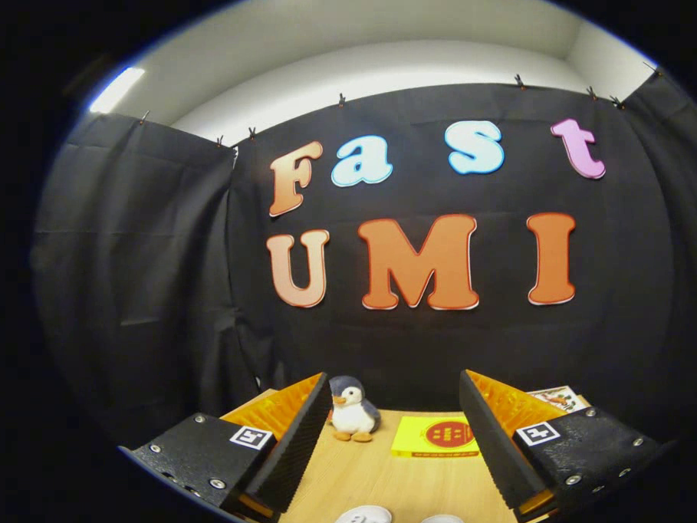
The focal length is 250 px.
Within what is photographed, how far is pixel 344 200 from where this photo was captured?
0.836 meters

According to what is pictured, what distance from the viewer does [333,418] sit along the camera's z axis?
0.534 m

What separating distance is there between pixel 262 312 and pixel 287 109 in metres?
1.107

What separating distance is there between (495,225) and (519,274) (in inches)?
6.80

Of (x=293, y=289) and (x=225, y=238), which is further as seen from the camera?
(x=225, y=238)

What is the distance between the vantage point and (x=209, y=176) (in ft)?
3.561

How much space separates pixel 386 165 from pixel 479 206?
338 millimetres

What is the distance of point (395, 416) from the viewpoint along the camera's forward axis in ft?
1.982

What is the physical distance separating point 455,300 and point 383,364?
348mm

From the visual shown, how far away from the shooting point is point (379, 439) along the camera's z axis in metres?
0.496

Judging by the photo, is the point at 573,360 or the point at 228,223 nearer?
the point at 573,360

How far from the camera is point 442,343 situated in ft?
2.240

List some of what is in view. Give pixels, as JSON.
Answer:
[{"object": "wooden table", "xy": [386, 478]}]

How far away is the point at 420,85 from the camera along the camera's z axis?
70.9cm

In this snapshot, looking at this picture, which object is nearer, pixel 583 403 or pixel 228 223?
pixel 583 403

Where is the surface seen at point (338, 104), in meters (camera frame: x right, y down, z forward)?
(-0.079, -0.753, 0.865)

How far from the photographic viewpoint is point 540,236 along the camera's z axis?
55.3cm

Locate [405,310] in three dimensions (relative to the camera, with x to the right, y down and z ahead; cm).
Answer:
(17.0, 17.0, 73.9)
